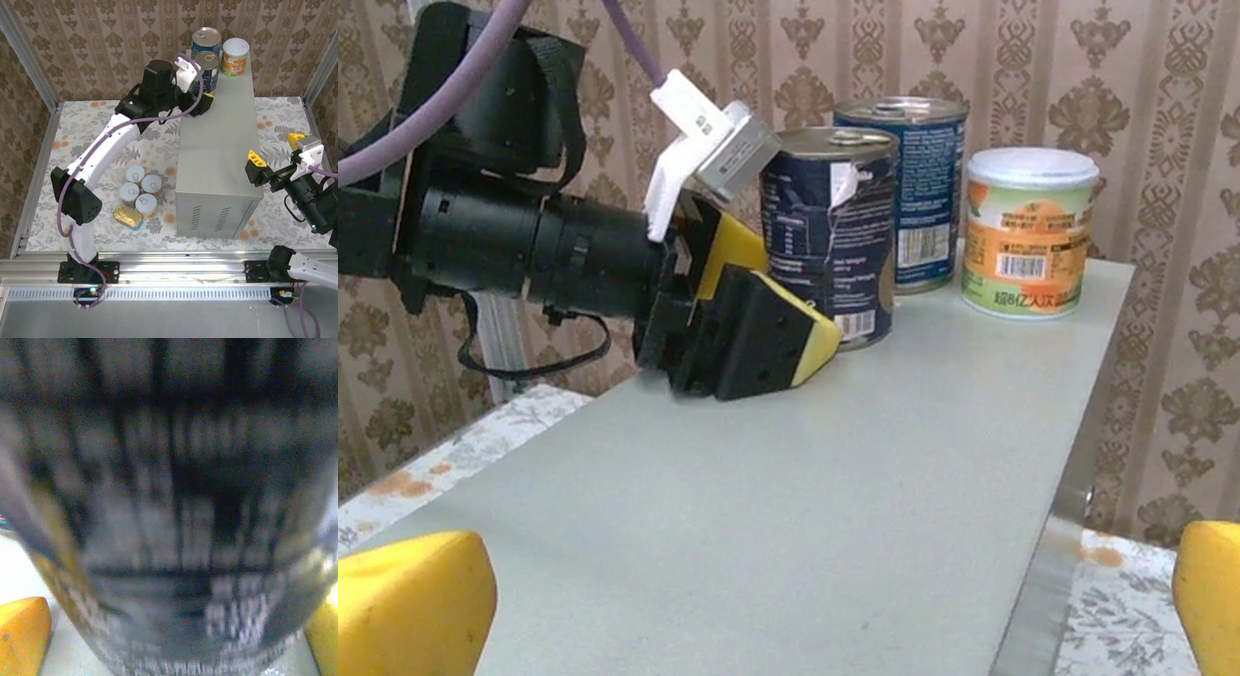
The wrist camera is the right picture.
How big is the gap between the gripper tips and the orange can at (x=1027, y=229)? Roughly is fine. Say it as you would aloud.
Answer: thirty-two centimetres
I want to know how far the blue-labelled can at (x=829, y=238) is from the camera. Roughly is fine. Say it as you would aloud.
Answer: thirty-five centimetres
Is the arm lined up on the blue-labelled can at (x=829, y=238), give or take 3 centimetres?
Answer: no
